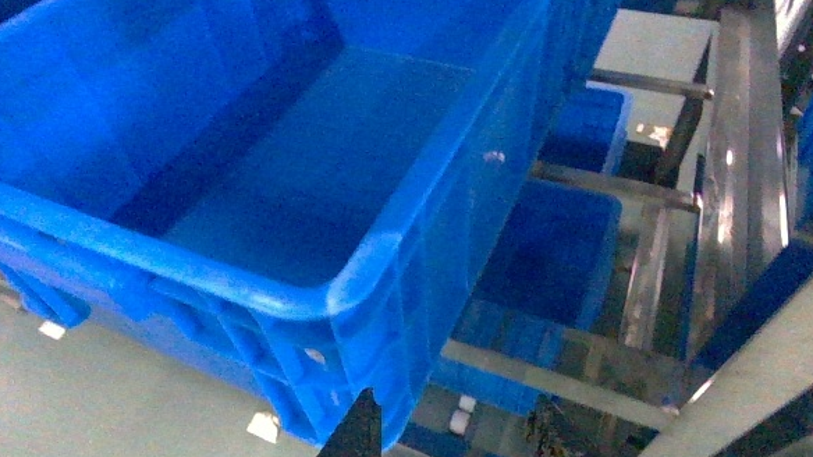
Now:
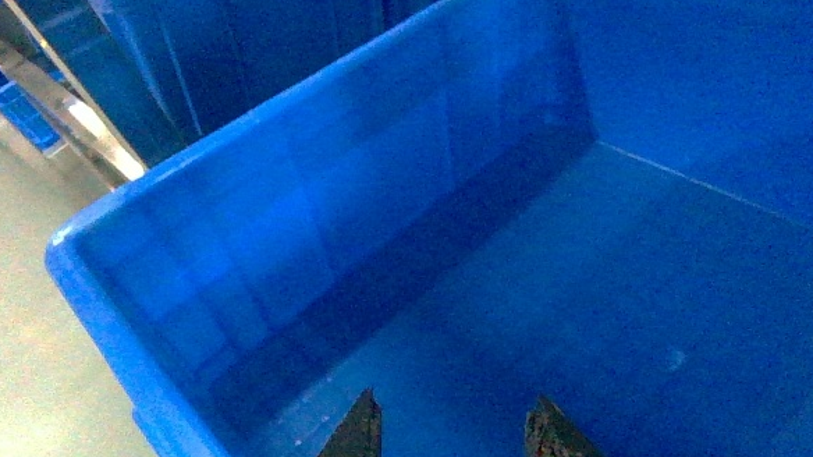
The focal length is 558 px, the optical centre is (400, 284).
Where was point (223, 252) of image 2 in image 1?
[24, 145]
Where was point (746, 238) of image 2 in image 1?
[460, 92]
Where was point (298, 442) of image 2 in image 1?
hidden
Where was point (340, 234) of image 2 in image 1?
[135, 135]
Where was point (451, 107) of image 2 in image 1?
[211, 20]
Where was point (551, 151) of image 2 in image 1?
[311, 58]
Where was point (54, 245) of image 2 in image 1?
out of view
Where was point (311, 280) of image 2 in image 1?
[117, 179]
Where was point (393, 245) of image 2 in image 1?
[188, 147]
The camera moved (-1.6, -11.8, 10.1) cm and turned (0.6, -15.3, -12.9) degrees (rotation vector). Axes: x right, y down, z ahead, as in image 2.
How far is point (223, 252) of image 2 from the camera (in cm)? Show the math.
Same point in image 1: (24, 145)
Lens distortion: small
Corrected for the turn = (24, 145) rotated by (-0.6, 15.3, 12.9) degrees = (244, 112)
Parallax in y = 112 - 252 = -140 px
Pixels from centre = 112 - 284 = -172 px
Depth = (focal length * move down - pixels from centre * move ahead) / parallax = (558 * (-11.8) - (-172) * 10.1) / (-140) = (-6584.4 - (-1737.2)) / (-140) = -4847.2 / (-140) = 34.6 cm
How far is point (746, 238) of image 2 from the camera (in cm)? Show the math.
Same point in image 1: (460, 92)
Lens distortion: small
Corrected for the turn = (460, 92) rotated by (-0.6, 15.3, 12.9) degrees = (663, 121)
Parallax in y = 121 - 238 = -117 px
Pixels from centre = 121 - 284 = -163 px
Depth = (focal length * move down - pixels from centre * move ahead) / parallax = (558 * (-11.8) - (-163) * 10.1) / (-117) = (-6584.4 - (-1646.3)) / (-117) = -4938.1 / (-117) = 42.2 cm
